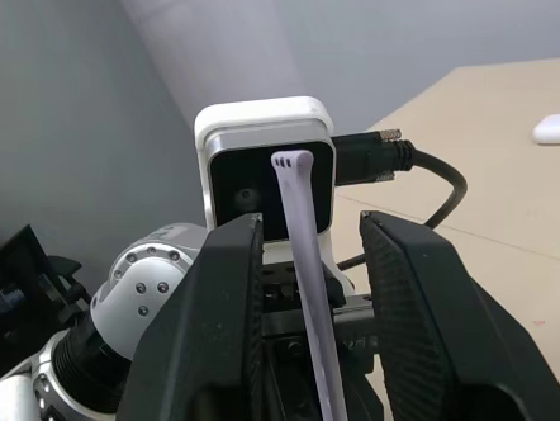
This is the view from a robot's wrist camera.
d(the point at 433,245, the point at 145,316) (mm):
208
the point at 207,157 distance from viewpoint (mm):
156
the point at 207,157–the point at 530,136 distance (mm):
535
real distance the point at 254,192 to the point at 333,364 (mm):
69
camera range to the point at 145,316 (mm):
257
